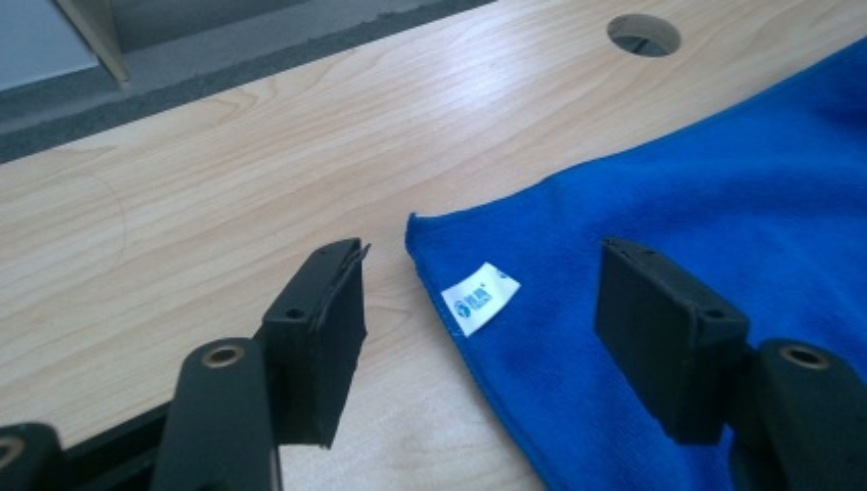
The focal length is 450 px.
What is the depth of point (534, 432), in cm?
16.4
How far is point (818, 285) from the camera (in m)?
0.191
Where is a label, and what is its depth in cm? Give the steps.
Location: (481, 297)
Edge pixels: (469, 276), (494, 313)
Apparent size = √((494 - 469)² + (313 - 276)²) = 45 px
Real size ≈ 2.0 cm
Distance = focal length · real size / apparent size = 450 · 2.0 / 45 = 20.0 cm
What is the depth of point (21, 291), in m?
0.201
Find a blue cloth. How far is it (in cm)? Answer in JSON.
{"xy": [714, 236], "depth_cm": 20.8}
